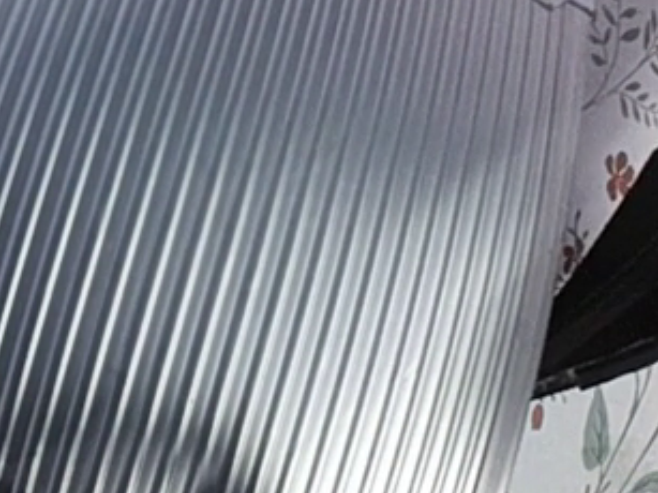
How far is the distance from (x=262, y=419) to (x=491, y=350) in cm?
4.4

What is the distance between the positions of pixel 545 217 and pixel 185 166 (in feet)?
0.229

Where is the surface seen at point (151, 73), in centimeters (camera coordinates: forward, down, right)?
(10.0, -2.5, -2.5)

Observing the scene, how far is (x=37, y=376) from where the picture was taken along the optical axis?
0.302 ft

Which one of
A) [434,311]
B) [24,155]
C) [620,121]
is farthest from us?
[620,121]

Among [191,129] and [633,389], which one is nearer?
[191,129]

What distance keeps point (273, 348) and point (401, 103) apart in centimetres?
4.5

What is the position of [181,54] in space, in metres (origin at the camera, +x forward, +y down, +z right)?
(0.102, -0.028, -0.021)

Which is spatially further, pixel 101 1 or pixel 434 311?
pixel 434 311

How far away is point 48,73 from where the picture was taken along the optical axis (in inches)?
3.65

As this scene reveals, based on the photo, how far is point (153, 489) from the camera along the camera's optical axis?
0.100 metres

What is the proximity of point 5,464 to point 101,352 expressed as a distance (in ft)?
0.068

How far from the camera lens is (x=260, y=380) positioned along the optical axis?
0.107 m

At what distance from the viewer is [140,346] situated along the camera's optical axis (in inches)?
3.89

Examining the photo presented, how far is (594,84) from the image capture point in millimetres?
233

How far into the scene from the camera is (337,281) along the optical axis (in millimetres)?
113

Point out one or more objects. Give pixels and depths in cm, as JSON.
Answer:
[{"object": "lid", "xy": [48, 108], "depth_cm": 9.3}]

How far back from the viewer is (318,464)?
0.112 meters
